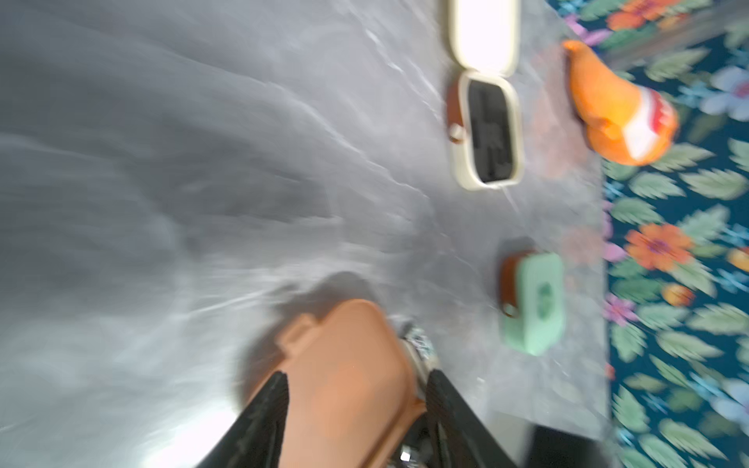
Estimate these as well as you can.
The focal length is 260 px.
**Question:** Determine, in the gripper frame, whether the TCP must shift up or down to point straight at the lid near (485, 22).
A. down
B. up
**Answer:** B. up

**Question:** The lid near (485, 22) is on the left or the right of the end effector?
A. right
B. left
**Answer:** A. right

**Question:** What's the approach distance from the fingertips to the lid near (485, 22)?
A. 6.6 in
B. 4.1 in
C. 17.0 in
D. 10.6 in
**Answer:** D. 10.6 in

